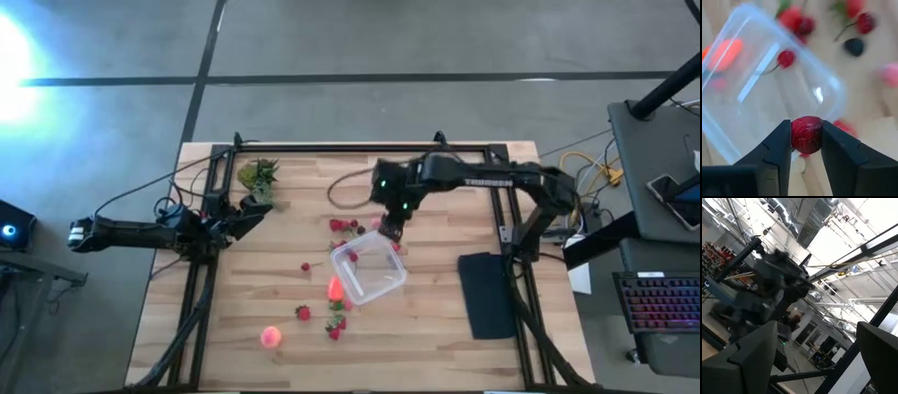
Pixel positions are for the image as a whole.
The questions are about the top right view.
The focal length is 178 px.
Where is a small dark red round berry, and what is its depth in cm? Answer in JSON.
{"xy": [807, 134], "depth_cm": 9.1}
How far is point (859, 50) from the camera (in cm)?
21.3
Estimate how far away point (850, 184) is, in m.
0.068
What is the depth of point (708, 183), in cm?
3.4
